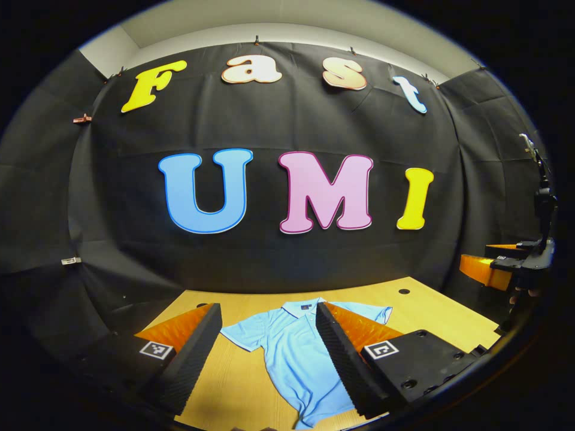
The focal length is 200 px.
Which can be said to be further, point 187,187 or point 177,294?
point 177,294

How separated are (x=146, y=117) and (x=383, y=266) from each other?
1.228 metres

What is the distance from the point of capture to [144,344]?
0.053 m

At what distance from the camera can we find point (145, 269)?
24.16 inches

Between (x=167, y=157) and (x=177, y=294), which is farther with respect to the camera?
(x=177, y=294)

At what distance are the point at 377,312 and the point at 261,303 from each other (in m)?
0.429

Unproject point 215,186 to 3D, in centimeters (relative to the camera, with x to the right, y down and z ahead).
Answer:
(-23.5, -11.1, 59.6)

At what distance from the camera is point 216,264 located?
658 millimetres

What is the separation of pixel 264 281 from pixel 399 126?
3.081ft

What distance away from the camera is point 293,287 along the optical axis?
2.346 ft

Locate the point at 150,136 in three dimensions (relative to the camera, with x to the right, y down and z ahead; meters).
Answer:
(-0.507, -0.351, 0.530)

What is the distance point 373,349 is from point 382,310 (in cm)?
61.7

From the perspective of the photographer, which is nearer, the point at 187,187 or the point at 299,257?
the point at 187,187

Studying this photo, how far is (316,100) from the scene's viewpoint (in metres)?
0.610

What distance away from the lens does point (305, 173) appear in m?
0.633

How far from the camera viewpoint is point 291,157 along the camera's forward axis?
0.623m

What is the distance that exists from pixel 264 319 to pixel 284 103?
86.2cm

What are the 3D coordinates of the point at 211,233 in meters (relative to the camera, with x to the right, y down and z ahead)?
(-0.264, 0.072, 0.625)

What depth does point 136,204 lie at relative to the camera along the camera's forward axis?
1.829 feet

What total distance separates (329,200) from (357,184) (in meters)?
0.131

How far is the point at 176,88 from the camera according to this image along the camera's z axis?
0.522 meters
